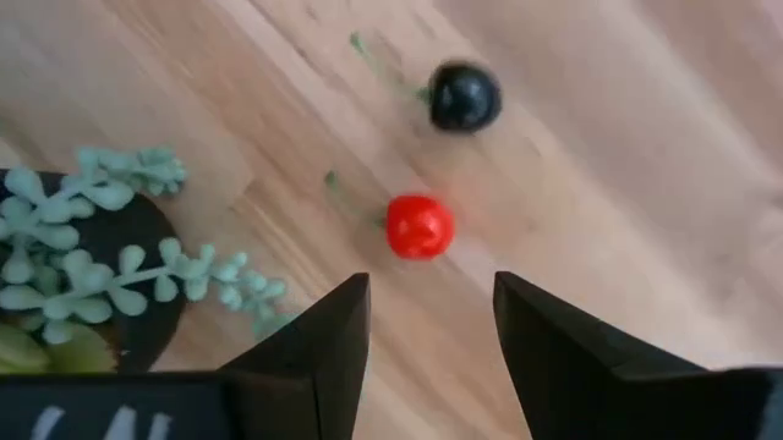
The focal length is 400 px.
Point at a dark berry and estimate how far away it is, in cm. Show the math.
Pixel: (465, 97)
Edges: (427, 97), (500, 97)
Apparent span = 500 - 427 = 73 px
Real span ≈ 2.4 cm
Distance = focal length * real span / apparent span = 400 * 2.4 / 73 = 13.2 cm
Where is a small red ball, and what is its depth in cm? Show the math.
Pixel: (420, 229)
Edges: (385, 227), (454, 227)
Apparent span = 454 - 385 = 69 px
Real span ≈ 2.5 cm
Distance = focal length * real span / apparent span = 400 * 2.5 / 69 = 14.5 cm
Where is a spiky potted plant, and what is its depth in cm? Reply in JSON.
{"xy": [74, 264], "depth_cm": 11.8}
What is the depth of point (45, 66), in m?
0.168
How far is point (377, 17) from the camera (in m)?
0.138
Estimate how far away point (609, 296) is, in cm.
15.2
